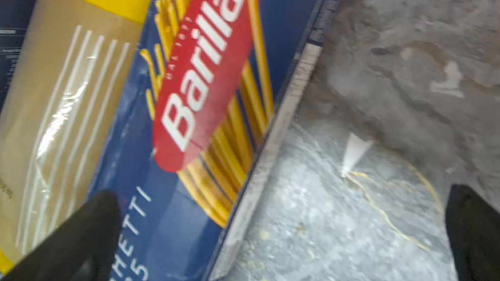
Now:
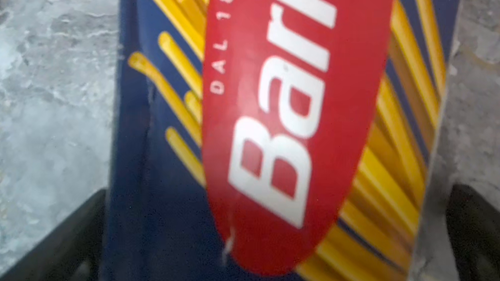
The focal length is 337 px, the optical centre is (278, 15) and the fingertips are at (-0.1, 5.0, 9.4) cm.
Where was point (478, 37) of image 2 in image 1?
[475, 69]
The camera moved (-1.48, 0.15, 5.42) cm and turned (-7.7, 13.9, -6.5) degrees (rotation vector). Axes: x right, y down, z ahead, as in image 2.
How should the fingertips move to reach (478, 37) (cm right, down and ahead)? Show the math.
In image 1: (475, 69)
Lens distortion: small
With the camera's turn undone = (475, 69) rotated by (7.7, -13.9, 6.5) degrees = (371, 35)
Parallax in x = 371 - 478 = -107 px
Pixels from centre = 371 - 278 = 93 px
Depth = (focal length * move right - pixels from centre * move ahead) / parallax = (337 * (-1.48) - 93 * 5.42) / (-107) = (-498.76 - 504.06) / (-107) = -1002.82 / (-107) = 9.4 cm
Right of the camera = (x - centre x) * depth / focal length = (478 - 278) * 9.4 / 337 = 5.6 cm
Down from the camera = (y - centre y) * depth / focal length = (37 - 15) * 9.4 / 337 = 0.6 cm
From the fingertips = (right, down, depth) - fingertips = (5.6, 0.6, 9.4) - (-0.1, 5.0, 9.4) = (5.7, -4.4, 0.0) cm
Between the fingers? no
